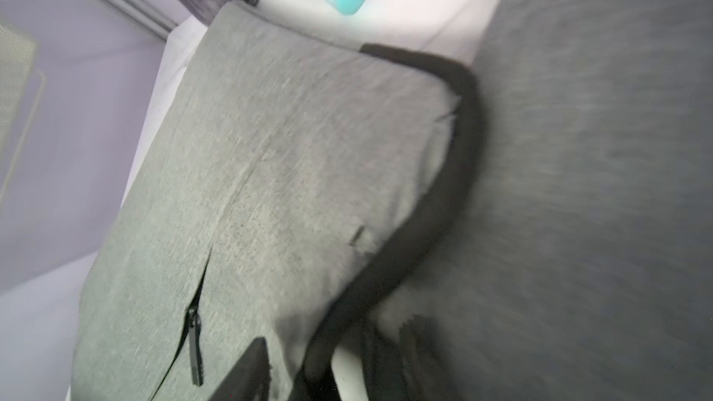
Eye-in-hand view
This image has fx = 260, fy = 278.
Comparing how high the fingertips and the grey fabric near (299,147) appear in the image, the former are lower.
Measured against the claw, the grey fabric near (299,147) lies left.
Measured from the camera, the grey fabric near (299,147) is 12.5 cm away.
